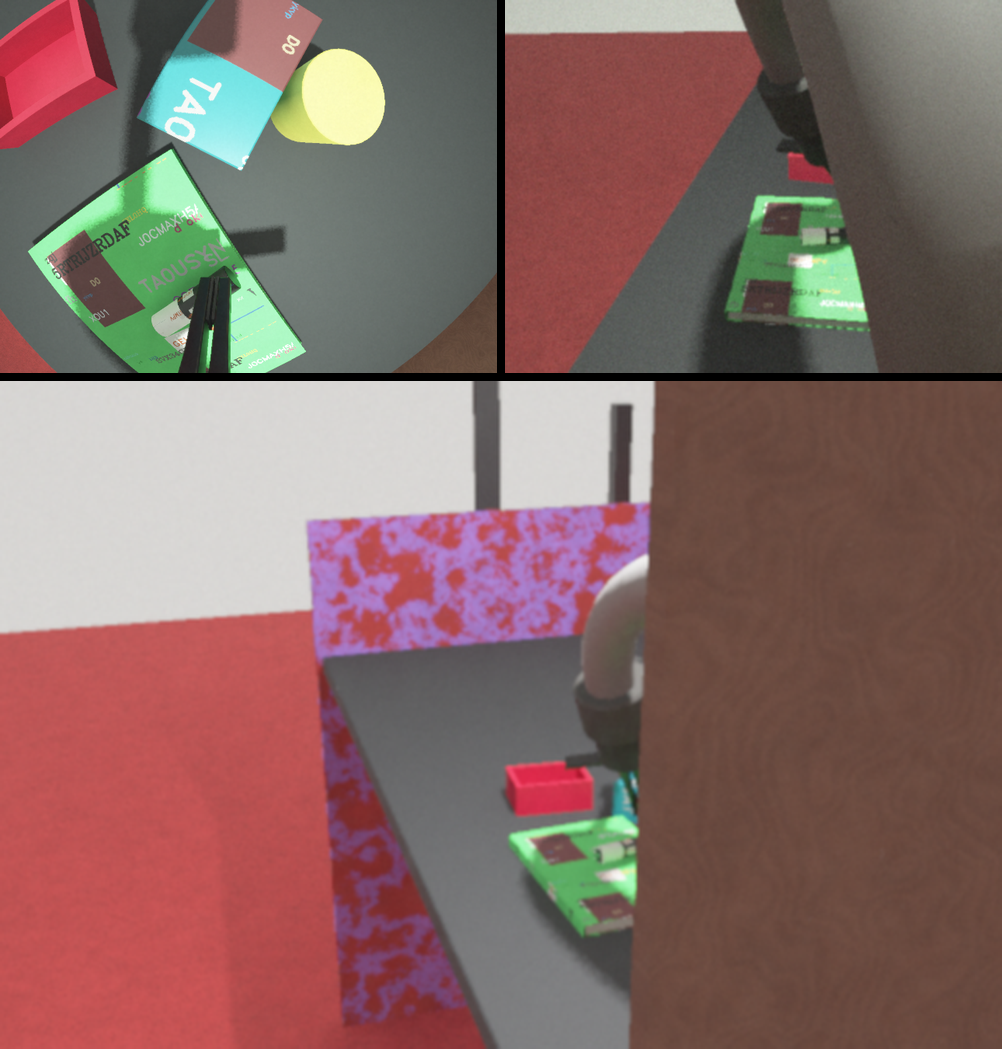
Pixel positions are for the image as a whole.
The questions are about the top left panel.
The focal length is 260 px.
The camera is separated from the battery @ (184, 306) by 0.146 metres.
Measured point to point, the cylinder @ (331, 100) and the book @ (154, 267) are 0.143 metres apart.
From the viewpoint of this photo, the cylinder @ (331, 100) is 0.108 metres away.
